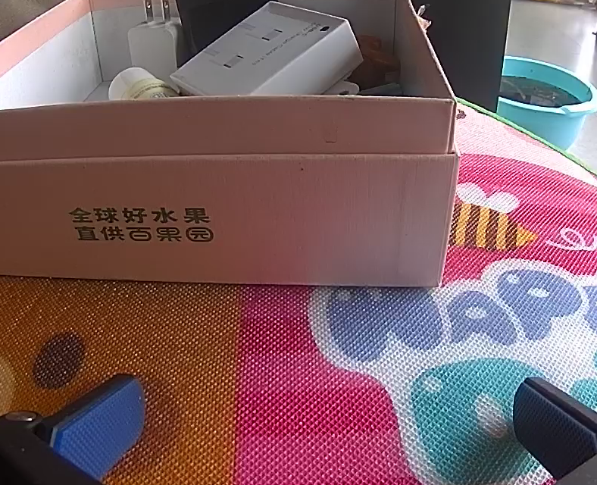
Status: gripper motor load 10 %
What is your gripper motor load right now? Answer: 10 %
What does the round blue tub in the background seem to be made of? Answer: Plastic
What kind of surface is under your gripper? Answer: A colourful, cartoon-patterned mat
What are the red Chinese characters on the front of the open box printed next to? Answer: The Chinese characters on the front of the box are dark green, not red, and nothing else is printed next to them.
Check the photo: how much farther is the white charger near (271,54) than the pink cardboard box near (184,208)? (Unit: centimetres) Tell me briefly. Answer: 6.6 cm.
